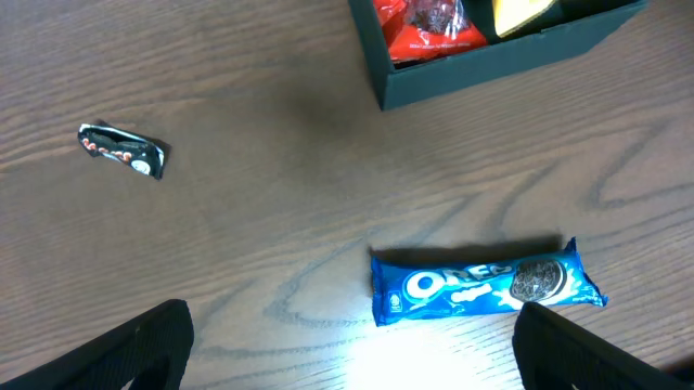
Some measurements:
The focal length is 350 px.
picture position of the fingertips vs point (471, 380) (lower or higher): higher
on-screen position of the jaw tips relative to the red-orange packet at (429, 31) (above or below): below
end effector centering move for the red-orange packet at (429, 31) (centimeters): right by 6.4 / up by 6.6
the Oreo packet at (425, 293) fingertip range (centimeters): 19.8
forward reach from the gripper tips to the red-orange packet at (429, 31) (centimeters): 24.0
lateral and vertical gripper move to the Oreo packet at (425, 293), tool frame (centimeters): right by 6.0 / down by 12.0
